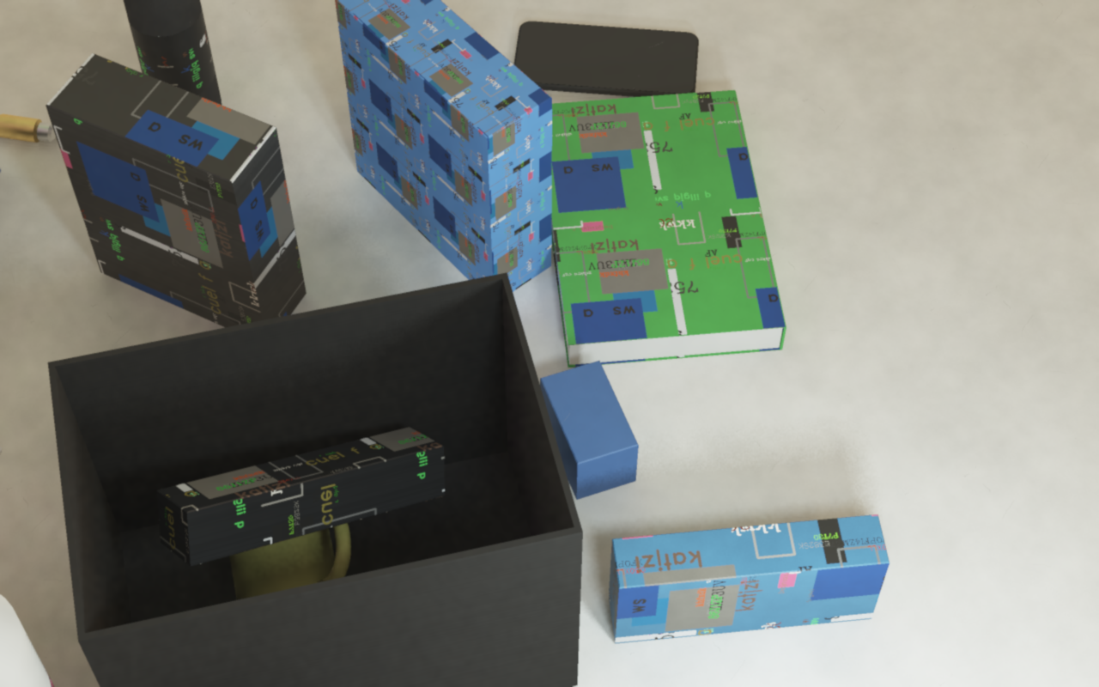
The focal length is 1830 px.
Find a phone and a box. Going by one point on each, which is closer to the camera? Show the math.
Phone: at (607, 59), depth ≈ 160.4 cm
Box: at (746, 578), depth ≈ 123.0 cm
Depths: 123.0 < 160.4
Answer: box
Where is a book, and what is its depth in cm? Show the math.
Position in the image: (659, 231)
Edges: (551, 236), (762, 218)
Apparent span = √((762 - 551)² + (236 - 218)²) = 212 px
Physical span ≈ 17.1 cm
Depth = focal length × physical span / apparent span = 1830 × 17.1 / 212 = 147.6 cm
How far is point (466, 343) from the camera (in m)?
1.25
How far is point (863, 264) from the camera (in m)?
1.49
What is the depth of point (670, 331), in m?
1.41
